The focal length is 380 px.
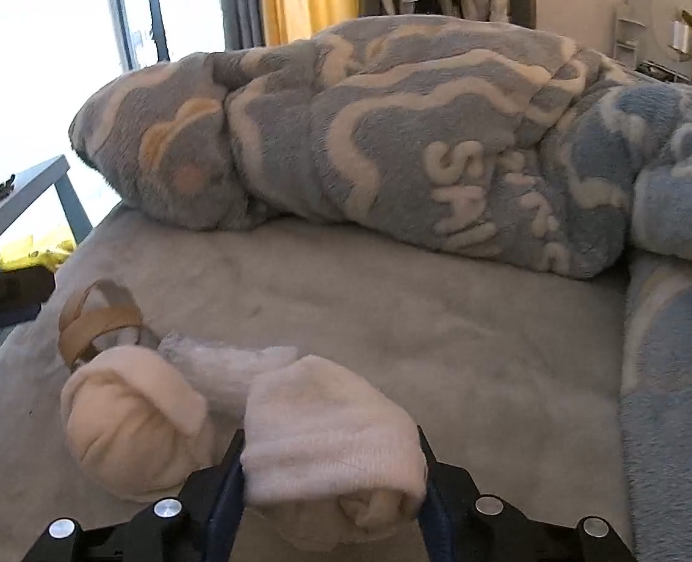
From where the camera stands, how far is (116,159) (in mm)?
245

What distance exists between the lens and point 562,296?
9.66 inches

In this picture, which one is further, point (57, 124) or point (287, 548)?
point (57, 124)

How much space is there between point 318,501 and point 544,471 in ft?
0.39

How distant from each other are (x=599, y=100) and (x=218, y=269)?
31.5 centimetres

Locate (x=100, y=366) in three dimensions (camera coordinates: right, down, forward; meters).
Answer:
(-0.088, 0.028, 0.111)

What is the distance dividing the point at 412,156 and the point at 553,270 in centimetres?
14.2

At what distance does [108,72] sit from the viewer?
5.191 ft

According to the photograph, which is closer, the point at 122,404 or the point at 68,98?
the point at 122,404

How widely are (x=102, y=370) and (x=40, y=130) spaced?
1715mm

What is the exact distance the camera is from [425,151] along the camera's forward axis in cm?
24.7

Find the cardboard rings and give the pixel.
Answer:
(97,323)

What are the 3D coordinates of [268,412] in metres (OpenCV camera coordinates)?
(-0.020, 0.034, 0.093)

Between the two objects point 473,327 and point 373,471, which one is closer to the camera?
point 373,471

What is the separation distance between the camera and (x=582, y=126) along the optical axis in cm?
23.8

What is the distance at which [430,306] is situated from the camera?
0.777 ft

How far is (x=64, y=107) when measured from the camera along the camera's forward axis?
1247 millimetres

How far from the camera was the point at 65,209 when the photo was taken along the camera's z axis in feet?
2.43
